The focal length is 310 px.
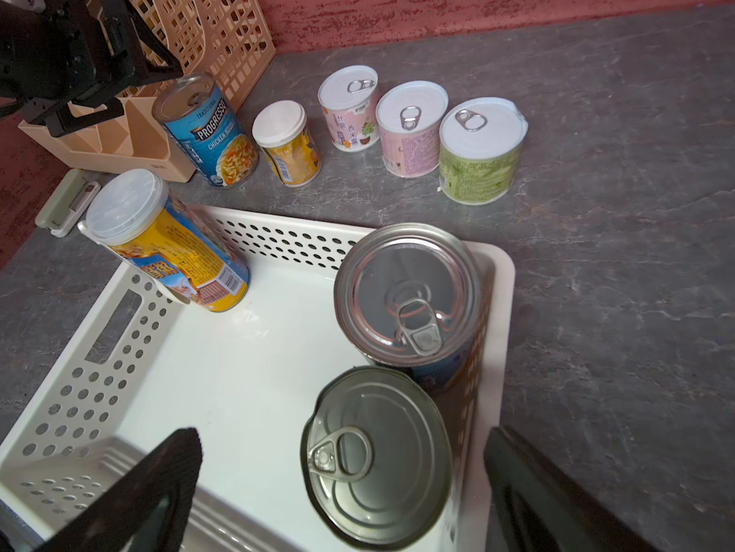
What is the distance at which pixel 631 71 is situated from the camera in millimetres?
376

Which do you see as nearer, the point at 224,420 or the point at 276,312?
the point at 224,420

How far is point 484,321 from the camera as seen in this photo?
202 millimetres

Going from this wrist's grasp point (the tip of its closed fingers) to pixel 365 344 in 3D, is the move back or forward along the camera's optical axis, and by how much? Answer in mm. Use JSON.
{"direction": "forward", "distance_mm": 81}

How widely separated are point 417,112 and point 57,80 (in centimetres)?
31.8

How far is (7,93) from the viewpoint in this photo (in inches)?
7.94

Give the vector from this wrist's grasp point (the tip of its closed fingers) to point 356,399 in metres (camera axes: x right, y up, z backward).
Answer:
(0.003, -0.012, -0.070)

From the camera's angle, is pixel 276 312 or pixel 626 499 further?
pixel 276 312

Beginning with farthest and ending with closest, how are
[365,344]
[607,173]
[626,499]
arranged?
[607,173] > [626,499] > [365,344]

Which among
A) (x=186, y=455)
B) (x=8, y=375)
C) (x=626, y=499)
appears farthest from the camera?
(x=8, y=375)

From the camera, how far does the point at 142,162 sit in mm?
436

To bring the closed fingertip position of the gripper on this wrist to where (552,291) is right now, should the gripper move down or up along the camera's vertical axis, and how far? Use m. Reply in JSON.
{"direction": "up", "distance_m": 0.037}

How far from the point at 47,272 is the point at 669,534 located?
72.1cm

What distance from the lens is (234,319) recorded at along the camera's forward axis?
1.062 feet

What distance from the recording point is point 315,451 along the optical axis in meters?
0.158

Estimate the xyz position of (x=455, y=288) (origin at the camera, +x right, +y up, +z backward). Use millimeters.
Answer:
(48, -6, -181)

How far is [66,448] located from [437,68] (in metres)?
0.595

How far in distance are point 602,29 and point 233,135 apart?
0.485 m

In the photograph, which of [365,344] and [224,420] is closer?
[365,344]

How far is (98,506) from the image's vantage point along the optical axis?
0.061 m

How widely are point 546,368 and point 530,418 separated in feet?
0.127

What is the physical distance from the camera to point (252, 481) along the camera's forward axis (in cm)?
25.4

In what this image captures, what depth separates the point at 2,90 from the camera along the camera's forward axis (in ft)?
0.650

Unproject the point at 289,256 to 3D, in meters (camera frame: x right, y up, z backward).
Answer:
(-0.083, 0.019, -0.317)

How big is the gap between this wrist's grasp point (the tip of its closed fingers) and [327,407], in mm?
74

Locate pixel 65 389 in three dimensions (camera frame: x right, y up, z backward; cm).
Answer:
(-26.4, -9.2, -24.5)
